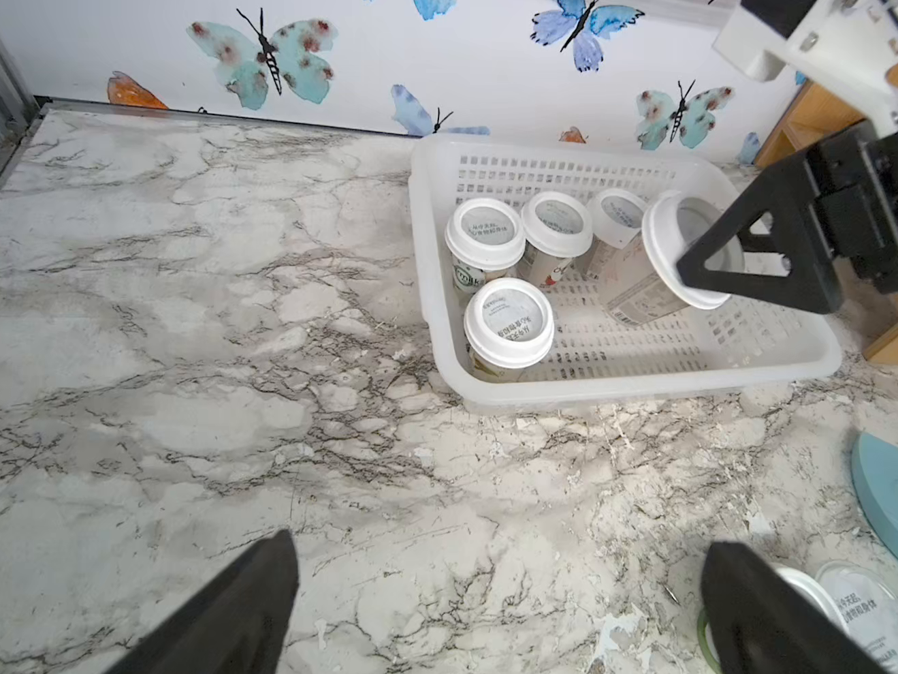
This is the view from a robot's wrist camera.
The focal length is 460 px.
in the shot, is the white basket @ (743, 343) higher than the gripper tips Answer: yes
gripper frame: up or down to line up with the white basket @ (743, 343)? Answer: down
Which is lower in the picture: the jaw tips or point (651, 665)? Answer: point (651, 665)
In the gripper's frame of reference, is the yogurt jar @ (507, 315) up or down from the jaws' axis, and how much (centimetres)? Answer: down 7.7 centimetres
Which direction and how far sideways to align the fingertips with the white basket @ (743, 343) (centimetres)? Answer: right 23.4 centimetres
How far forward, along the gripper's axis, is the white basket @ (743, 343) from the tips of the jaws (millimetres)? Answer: 309 millimetres
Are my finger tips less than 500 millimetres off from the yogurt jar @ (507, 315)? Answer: yes
